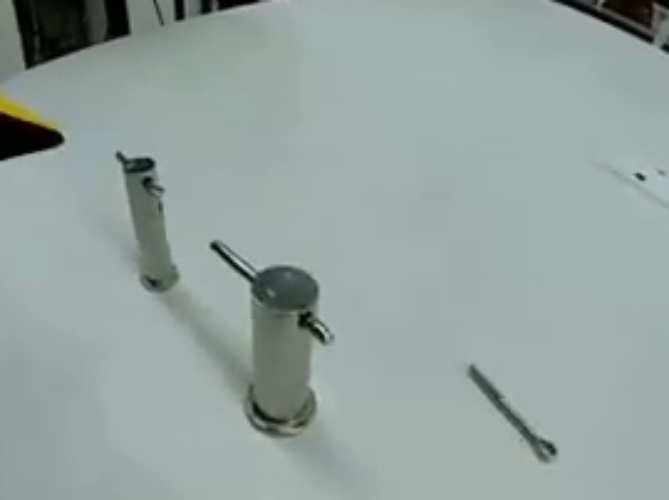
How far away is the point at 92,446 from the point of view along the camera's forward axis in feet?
0.545

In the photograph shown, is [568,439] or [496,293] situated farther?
[496,293]

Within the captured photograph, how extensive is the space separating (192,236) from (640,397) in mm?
234

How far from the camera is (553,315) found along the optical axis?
0.241 m

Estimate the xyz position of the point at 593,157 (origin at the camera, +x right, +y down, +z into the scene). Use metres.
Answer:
(0.207, -0.075, 0.377)

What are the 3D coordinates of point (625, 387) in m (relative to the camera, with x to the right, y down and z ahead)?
(0.138, 0.059, 0.212)

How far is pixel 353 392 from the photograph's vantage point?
0.651ft

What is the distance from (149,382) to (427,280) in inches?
5.35

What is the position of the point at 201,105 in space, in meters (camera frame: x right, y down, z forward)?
(-0.095, -0.110, 0.374)

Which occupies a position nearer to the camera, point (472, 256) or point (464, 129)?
point (472, 256)

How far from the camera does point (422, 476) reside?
0.570ft

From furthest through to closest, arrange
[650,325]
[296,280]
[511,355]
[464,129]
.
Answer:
[464,129] > [650,325] > [511,355] > [296,280]

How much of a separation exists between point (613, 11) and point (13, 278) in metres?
5.358

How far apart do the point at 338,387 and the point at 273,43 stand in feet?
1.276

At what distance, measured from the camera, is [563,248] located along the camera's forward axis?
28.3cm

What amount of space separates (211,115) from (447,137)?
0.168 meters

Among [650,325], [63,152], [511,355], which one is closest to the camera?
[511,355]

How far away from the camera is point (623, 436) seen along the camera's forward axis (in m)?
0.192

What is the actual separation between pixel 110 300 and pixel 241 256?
0.067m

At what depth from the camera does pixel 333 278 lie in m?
0.246

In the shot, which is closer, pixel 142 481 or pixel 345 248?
pixel 142 481

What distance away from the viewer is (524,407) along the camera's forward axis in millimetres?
200

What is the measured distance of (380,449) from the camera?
0.594ft
